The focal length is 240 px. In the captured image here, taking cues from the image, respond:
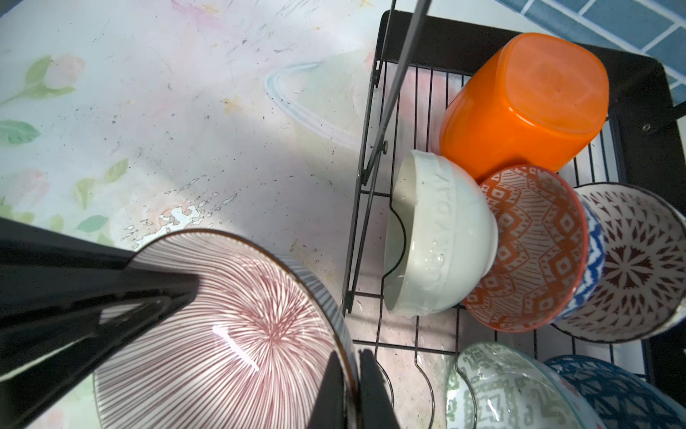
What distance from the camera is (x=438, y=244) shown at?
0.430 feet

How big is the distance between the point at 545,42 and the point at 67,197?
1.466 feet

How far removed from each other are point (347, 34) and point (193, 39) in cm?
18.9

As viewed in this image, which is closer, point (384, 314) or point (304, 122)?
point (384, 314)

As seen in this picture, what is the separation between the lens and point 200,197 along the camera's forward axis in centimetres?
25.1

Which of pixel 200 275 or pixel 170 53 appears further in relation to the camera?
pixel 170 53

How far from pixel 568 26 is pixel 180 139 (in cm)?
52.6

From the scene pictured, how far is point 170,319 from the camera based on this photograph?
0.121 meters

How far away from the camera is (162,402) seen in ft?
0.376

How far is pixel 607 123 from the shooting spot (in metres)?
0.278

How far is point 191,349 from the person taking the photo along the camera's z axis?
0.126 metres

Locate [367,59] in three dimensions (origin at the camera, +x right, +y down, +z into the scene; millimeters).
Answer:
(23, -194, 302)

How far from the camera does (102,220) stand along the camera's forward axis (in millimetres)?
241

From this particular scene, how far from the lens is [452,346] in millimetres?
231

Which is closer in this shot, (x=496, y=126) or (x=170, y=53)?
(x=496, y=126)

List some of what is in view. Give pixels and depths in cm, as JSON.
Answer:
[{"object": "striped bowl", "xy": [222, 315], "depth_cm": 12.9}, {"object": "orange bowl", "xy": [520, 107], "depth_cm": 17.0}]

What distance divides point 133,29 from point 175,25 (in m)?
0.049

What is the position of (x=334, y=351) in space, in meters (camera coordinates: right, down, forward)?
(-0.006, 0.045, 0.092)
